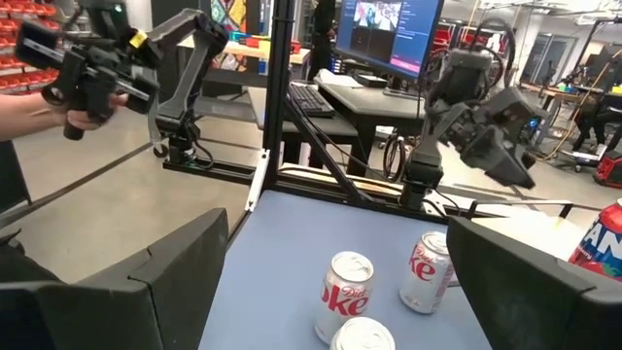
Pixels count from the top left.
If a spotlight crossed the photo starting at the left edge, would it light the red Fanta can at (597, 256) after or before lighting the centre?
after

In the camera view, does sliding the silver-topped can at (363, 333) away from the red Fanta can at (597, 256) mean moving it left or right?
left

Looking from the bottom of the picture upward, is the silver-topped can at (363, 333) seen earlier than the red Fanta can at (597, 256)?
yes

